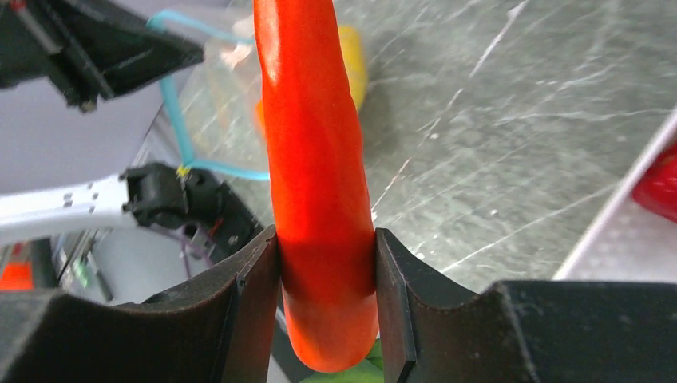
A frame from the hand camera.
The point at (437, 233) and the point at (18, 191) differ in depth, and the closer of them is the point at (437, 233).
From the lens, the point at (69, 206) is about 43 cm away.
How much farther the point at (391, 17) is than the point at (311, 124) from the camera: 36 cm.
